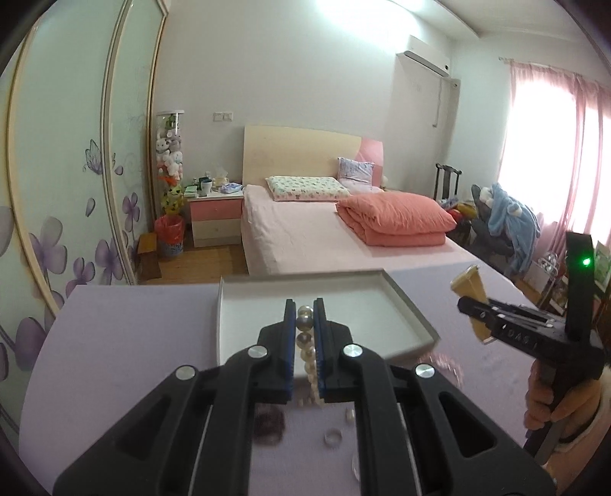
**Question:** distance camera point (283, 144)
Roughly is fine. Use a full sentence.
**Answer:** Measured from the camera, point (283, 144) is 2.0 meters away.

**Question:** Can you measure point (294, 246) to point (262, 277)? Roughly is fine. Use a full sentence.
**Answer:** Measured point to point, point (294, 246) and point (262, 277) are 0.8 meters apart.

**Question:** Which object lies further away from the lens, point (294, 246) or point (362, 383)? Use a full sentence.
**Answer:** Depth comparison of point (294, 246) and point (362, 383): the farther is point (294, 246).

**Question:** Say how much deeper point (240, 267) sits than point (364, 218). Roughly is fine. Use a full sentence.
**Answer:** The camera's distance to point (240, 267) is greater than its distance to point (364, 218) by 0.4 meters.

